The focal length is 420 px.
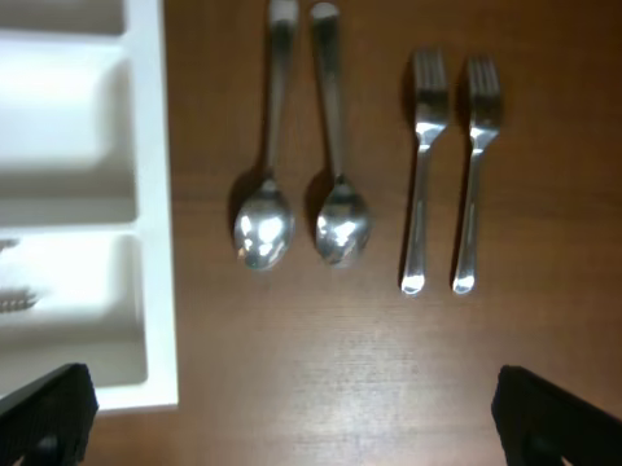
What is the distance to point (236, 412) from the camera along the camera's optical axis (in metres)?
0.331

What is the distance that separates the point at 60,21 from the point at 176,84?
0.078 metres

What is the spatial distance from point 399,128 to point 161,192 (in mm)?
185

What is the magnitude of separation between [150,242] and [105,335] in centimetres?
9.6

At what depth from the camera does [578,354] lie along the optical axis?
41.0 centimetres

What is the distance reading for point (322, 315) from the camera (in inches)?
13.20

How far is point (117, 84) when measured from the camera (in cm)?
26.5

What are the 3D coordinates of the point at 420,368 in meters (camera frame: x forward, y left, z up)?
(0.368, -0.094, -0.117)

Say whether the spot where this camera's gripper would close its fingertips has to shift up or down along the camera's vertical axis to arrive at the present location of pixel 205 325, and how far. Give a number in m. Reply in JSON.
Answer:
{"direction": "down", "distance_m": 0.035}

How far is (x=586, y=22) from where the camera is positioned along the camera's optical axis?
0.350 m

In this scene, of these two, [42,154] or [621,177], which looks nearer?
[42,154]

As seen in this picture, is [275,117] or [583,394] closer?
[275,117]

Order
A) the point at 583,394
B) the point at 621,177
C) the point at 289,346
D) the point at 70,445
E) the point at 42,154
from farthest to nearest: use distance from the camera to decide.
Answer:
the point at 583,394, the point at 621,177, the point at 289,346, the point at 42,154, the point at 70,445

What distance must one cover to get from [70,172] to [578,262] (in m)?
0.424

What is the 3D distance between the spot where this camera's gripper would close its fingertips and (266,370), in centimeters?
25.0

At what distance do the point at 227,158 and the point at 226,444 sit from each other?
0.743 ft

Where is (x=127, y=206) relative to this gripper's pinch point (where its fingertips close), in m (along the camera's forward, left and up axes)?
(0.167, 0.112, 0.051)

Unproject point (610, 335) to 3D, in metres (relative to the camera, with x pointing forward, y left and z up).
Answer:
(0.416, -0.288, -0.099)

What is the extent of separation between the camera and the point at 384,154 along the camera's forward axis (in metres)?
0.325

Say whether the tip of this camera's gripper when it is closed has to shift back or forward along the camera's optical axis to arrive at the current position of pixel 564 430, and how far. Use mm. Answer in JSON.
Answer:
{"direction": "back", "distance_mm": 21}

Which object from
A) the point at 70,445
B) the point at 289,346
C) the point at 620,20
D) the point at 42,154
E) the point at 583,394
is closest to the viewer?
the point at 70,445

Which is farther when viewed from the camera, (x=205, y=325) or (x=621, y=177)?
(x=621, y=177)

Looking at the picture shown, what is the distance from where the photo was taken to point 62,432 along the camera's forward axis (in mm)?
81

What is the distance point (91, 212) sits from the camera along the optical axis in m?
0.253

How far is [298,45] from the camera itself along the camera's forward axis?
29.5cm

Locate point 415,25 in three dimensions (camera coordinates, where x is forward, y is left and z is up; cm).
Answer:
(31.4, -7.7, 15.4)

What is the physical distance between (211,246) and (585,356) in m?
0.367
